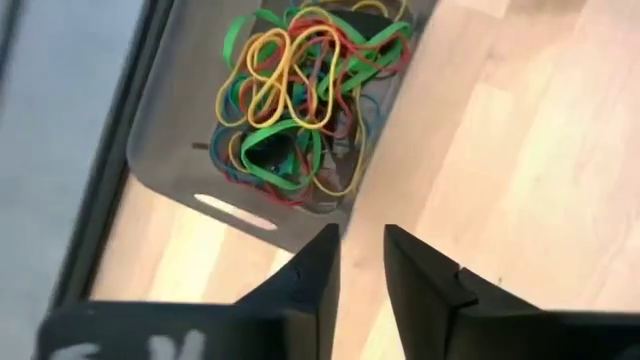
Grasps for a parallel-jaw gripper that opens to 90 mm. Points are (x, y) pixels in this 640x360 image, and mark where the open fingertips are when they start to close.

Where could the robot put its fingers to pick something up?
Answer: [[119, 146], [176, 112]]

